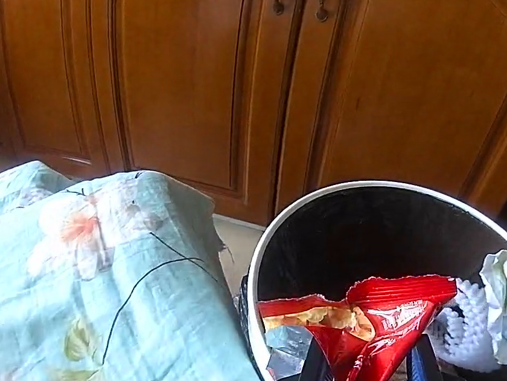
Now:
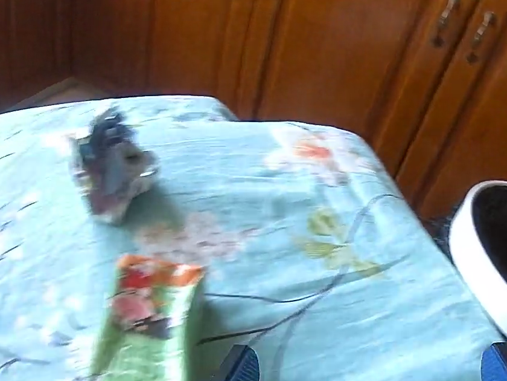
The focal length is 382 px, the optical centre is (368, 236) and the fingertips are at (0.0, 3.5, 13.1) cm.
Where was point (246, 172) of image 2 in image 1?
[13, 287]
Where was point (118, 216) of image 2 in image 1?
out of view
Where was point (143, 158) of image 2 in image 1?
out of view
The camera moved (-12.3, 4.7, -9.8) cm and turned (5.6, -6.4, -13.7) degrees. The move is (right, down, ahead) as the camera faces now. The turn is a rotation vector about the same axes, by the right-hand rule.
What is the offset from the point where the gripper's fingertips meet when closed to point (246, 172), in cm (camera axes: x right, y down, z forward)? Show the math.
Same point in image 1: (13, 287)
Lens distortion: too large to triangulate
Depth by eye: about 29.1 cm
Right of the camera: about -9.7 cm
Down from the camera: about -5.1 cm
From the fingertips = (right, down, depth) - fingertips = (-9.7, -5.1, 29.1) - (0.0, 3.5, 13.1) = (-9.7, -8.6, 16.0) cm
Would closing now pinch that exact spot? no
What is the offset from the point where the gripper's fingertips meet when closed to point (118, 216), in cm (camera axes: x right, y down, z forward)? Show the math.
Same point in image 1: out of view, so can't triangulate
Depth by eye: about 19.9 cm
Right of the camera: about -15.5 cm
Down from the camera: about -1.2 cm
From the fingertips = (right, down, depth) - fingertips = (-15.5, -1.2, 19.9) - (0.0, 3.5, 13.1) = (-15.5, -4.7, 6.8) cm
Would closing now pinch that exact spot? no
